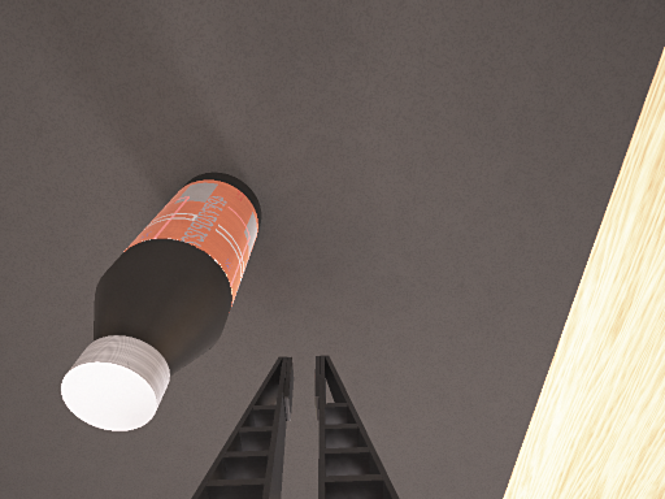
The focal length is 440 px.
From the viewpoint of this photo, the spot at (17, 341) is 32.7 centimetres away.
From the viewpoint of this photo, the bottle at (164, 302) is 16.2 centimetres away.
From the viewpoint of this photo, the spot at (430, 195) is 27.6 centimetres away.
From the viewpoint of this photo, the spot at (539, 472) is 143.6 centimetres away.
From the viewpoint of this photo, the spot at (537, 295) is 31.0 centimetres away.
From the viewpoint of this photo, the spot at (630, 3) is 22.8 centimetres away.
